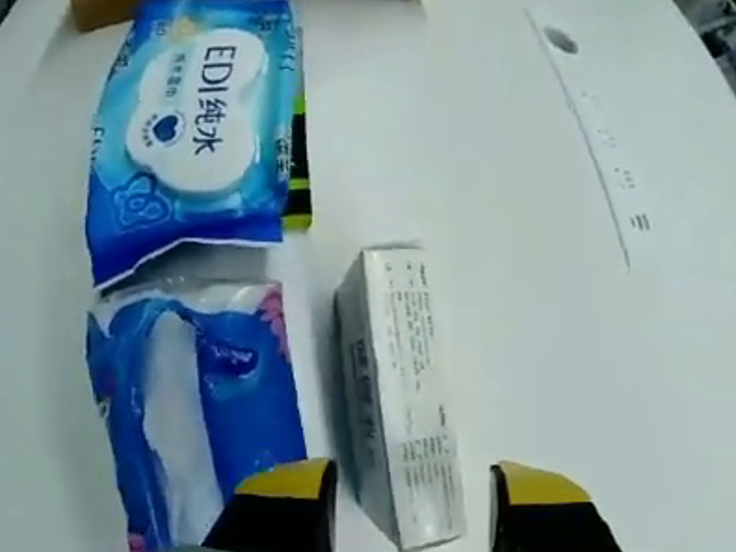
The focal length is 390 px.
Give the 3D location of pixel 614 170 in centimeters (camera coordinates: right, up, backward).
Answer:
(20.9, 9.3, -28.2)

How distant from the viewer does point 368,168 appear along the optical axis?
0.227m

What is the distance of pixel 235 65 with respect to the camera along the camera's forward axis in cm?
18.7

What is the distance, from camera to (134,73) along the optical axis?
0.178 meters

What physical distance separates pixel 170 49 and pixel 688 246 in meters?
0.449

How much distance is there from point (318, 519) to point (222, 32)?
0.794ft

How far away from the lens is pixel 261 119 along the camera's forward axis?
183mm

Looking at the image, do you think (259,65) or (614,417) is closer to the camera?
(259,65)

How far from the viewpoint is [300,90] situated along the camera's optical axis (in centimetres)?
22.5

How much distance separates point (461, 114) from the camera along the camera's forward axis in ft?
0.838

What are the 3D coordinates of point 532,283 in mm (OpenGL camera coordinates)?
(102, -5, -231)

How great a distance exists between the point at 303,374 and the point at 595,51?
1.449 ft

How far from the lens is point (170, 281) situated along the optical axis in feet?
0.486

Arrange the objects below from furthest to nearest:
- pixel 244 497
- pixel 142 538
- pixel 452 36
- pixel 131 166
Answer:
pixel 452 36
pixel 131 166
pixel 142 538
pixel 244 497

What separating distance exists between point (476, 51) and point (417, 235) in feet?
0.608

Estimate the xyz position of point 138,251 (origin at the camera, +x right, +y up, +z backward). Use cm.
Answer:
(-10.3, 1.1, -15.5)

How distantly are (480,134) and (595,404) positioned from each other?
0.659 ft

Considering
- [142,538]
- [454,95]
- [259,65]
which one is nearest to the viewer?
[142,538]

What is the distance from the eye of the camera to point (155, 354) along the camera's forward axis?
0.402 ft

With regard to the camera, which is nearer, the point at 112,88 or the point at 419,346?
the point at 419,346

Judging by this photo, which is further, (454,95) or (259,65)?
(454,95)

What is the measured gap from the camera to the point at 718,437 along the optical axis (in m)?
0.237

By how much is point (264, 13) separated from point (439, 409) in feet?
0.784
